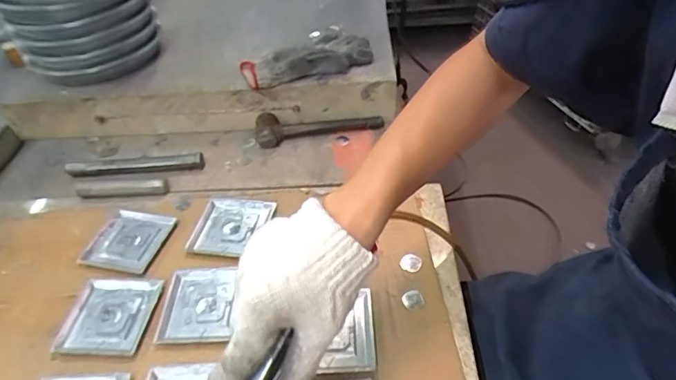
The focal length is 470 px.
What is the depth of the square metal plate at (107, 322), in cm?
50.8
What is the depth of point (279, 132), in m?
0.691
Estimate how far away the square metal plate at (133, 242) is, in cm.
58.9
